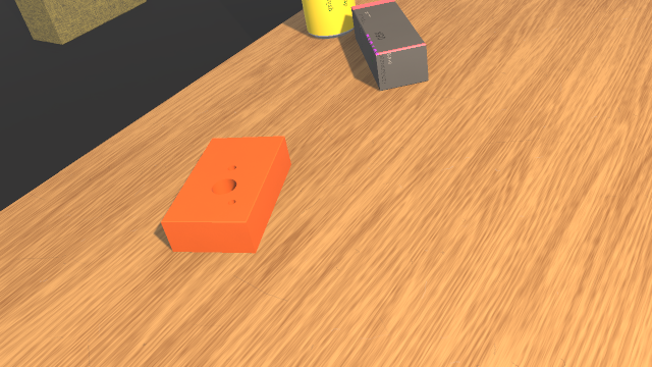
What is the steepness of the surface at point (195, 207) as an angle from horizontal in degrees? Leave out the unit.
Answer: 0
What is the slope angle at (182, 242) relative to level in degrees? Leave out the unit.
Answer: 90
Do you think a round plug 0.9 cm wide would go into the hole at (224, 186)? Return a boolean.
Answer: true
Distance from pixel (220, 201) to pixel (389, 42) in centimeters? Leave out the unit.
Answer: 21.6
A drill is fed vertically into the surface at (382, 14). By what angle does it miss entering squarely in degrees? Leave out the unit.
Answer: 0
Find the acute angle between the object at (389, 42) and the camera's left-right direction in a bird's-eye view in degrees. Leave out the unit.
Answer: 82
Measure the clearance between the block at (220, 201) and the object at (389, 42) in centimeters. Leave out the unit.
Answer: 11.6
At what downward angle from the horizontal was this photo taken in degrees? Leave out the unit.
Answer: 36
